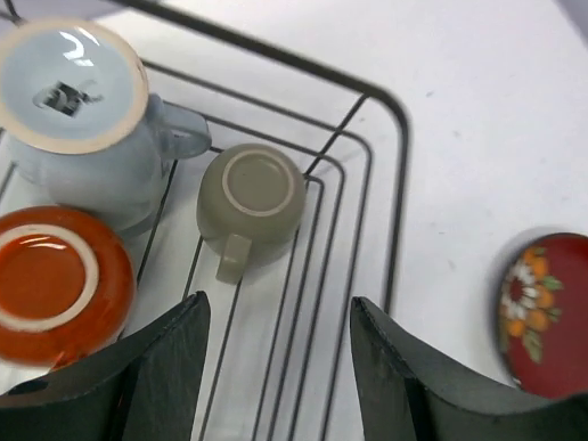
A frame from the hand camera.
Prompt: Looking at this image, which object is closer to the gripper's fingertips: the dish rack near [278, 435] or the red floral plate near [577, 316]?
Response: The dish rack

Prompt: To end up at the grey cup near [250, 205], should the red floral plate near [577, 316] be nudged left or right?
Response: Left

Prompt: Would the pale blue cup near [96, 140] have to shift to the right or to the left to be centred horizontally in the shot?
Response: Right

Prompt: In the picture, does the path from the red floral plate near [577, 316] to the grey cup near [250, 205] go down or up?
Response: Up

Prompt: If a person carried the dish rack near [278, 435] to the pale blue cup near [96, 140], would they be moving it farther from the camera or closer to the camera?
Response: Closer

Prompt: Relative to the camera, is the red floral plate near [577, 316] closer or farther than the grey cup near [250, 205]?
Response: Farther

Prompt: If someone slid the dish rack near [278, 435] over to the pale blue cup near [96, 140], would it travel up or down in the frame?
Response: Up

